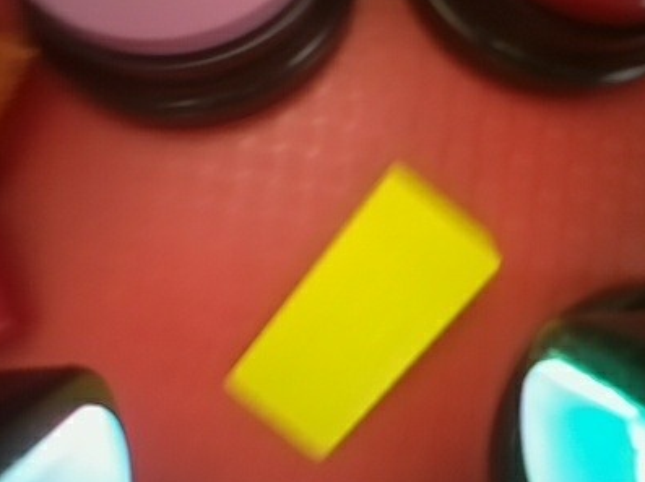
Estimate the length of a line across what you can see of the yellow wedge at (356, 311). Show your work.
Real size ≈ 3.0 cm
Edges: (308, 273), (417, 358)
Size in pixels = √((417 - 308)² + (358 - 273)²) = 138 px
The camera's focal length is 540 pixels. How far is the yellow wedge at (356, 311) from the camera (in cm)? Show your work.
Distance = focal length × real size / size in pixels = 540 × 3.0 / 138 = 11.7 cm
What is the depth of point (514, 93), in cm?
14.0
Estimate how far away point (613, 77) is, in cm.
13.4
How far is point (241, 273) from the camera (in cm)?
12.9
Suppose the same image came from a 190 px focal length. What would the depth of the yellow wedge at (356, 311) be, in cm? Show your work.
Distance = focal length × real size / size in pixels = 190 × 3.0 / 138 = 4.1 cm
